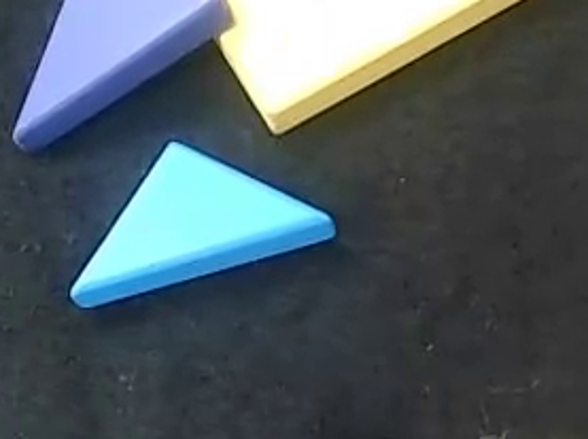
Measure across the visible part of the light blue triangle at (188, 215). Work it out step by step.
Actual span ≈ 2.6 cm
Opposite edges: (168, 143), (206, 275)
Apparent span = √((206 − 168)² + (275 − 143)²) = 137 px
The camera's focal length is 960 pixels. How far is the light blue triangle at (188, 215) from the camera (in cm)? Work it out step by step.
Depth = focal length × actual span / apparent span = 960 × 2.6 / 137 = 18.2 cm
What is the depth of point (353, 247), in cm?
17.1
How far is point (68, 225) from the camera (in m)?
0.187
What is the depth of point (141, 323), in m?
0.177
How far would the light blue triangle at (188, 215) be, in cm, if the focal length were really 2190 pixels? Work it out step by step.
Depth = focal length × actual span / apparent span = 2190 × 2.6 / 137 = 41.6 cm
